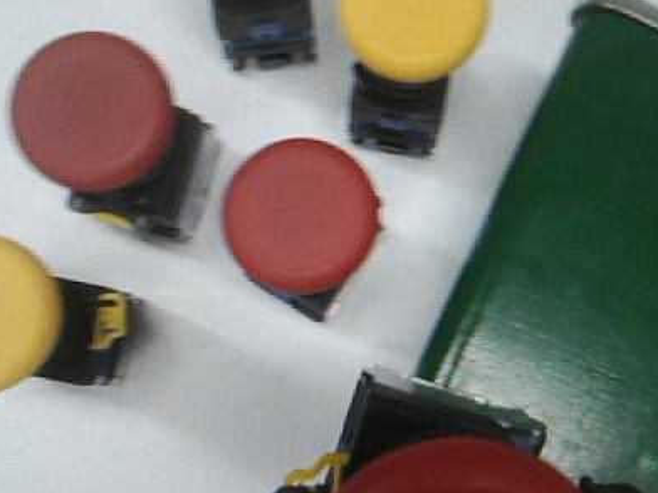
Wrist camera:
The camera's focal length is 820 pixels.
width (the red button @ (91, 103)) (centimeters) ... 3.7
depth of the red button @ (91, 103) (centimeters) ... 19.9
